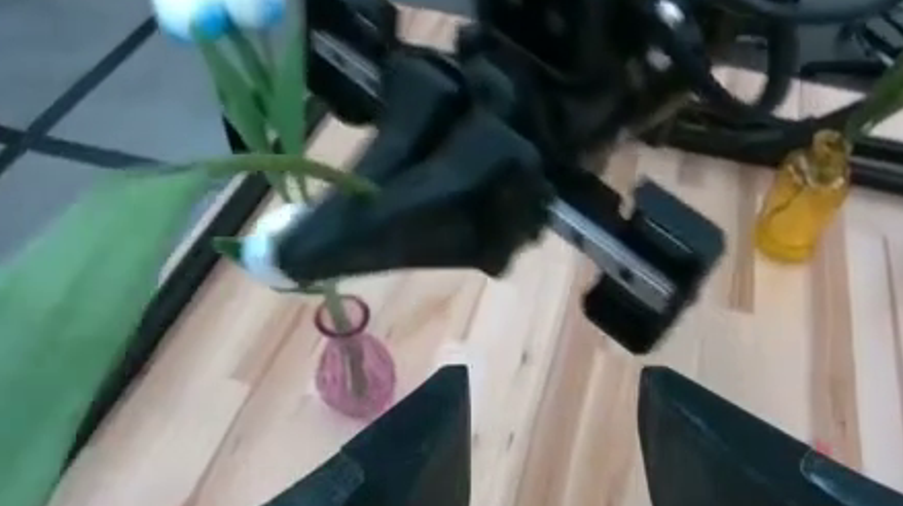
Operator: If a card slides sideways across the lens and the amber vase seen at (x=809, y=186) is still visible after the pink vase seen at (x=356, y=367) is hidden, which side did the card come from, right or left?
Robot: Left
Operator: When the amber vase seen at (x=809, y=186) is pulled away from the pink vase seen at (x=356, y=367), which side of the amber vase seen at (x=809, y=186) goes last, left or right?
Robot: Left
